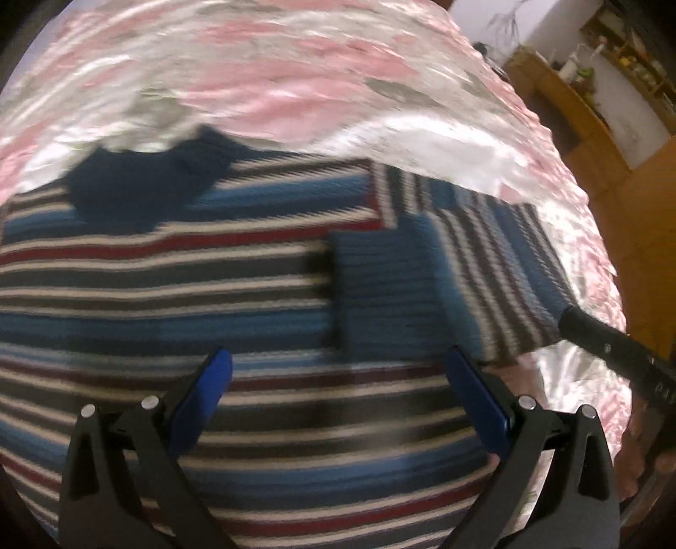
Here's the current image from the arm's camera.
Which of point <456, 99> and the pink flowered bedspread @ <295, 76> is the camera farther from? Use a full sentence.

From the camera's viewpoint, the farther of point <456, 99> and the pink flowered bedspread @ <295, 76> is point <456, 99>.

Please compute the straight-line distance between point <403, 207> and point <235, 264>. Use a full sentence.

The vector from point <403, 207> to point <235, 264> has a length of 5.3 in.

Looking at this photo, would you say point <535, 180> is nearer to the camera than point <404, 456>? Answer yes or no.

No.

